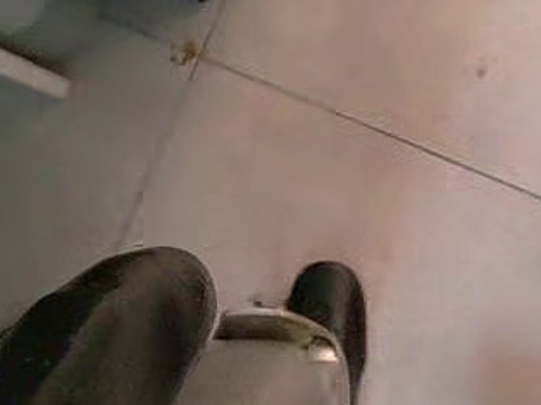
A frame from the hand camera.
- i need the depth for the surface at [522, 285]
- Approx. 58.6 centimetres.
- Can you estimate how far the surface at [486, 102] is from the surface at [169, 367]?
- Approx. 55.6 centimetres.
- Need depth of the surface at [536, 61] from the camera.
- Approx. 58.9 centimetres.
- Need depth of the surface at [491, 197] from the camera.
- Approx. 59.3 centimetres.
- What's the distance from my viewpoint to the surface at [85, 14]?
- Approx. 65.1 centimetres.
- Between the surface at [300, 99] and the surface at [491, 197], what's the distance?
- Approx. 19.1 centimetres.
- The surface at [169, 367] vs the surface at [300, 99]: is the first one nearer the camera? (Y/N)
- Y.
